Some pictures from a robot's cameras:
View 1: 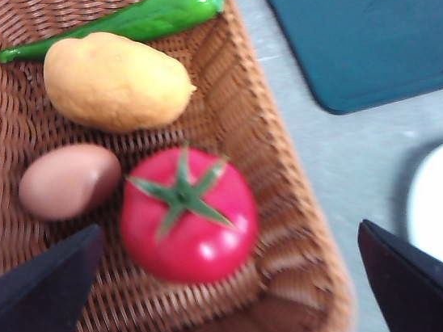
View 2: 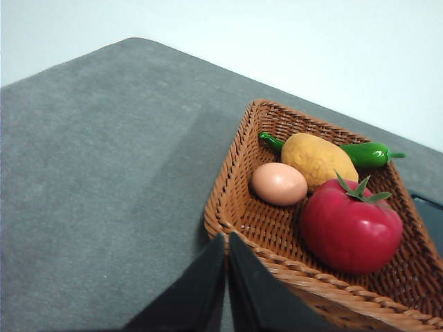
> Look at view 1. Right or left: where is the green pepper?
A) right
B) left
B
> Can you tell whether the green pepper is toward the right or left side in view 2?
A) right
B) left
A
